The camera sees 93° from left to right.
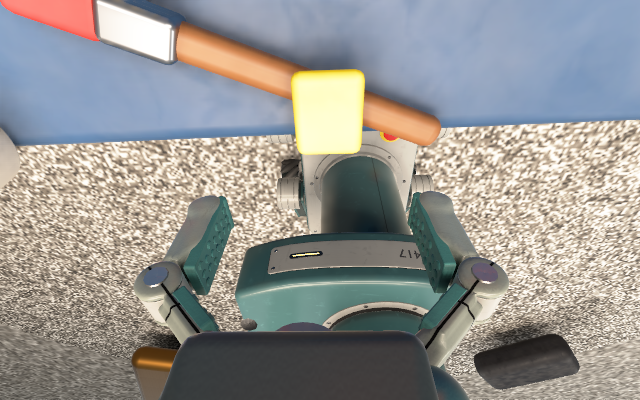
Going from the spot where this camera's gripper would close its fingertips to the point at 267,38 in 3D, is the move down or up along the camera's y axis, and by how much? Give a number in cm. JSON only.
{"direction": "up", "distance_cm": 9.4}

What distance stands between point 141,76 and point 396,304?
336mm

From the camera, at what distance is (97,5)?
145mm

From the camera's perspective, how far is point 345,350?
0.037 meters

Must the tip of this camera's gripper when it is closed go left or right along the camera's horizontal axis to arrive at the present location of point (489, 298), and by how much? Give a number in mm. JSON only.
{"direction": "right", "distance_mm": 45}

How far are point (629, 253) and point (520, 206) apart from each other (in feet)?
2.429

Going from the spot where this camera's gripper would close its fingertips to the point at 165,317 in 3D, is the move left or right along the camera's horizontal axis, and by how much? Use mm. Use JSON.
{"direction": "left", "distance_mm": 41}

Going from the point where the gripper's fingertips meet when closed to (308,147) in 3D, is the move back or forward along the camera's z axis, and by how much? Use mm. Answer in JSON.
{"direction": "forward", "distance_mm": 64}

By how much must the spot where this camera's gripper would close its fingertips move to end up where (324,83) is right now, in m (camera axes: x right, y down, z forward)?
(0.002, -0.064, 0.040)

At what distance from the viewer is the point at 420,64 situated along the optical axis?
18.1 cm

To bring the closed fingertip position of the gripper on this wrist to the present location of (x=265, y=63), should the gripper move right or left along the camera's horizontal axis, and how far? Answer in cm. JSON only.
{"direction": "left", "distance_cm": 3.0}

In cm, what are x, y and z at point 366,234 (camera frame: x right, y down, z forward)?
(6.0, 4.4, 39.4)

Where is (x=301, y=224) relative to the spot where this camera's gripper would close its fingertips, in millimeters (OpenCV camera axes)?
(-88, 113, 1332)

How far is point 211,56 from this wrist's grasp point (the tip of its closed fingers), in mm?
107

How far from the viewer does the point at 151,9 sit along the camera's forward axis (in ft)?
0.496

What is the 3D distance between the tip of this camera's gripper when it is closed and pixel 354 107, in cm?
7.4

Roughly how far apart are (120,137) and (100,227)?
62.24 inches

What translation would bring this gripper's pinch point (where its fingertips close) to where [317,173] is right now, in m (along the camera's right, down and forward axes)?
(-0.006, -0.063, 0.578)

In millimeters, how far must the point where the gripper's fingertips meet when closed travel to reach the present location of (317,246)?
268

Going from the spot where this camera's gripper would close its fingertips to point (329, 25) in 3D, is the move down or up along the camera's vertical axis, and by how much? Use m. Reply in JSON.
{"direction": "up", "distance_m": 0.099}
